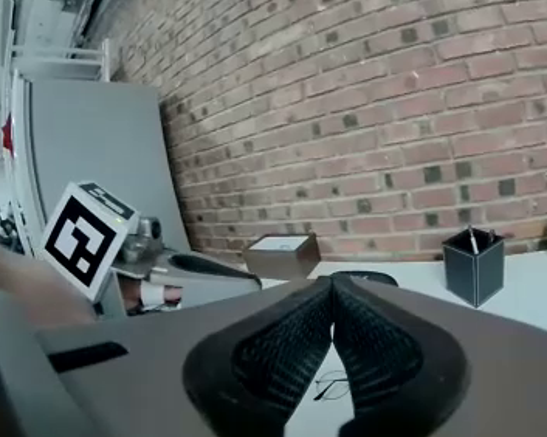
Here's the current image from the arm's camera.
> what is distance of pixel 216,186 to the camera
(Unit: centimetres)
93.6
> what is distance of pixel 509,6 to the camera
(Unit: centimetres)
20.7
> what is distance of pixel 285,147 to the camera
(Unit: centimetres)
69.0
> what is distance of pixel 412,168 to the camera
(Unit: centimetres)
49.4
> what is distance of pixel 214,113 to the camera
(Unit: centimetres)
82.3
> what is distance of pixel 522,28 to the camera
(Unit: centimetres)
21.1
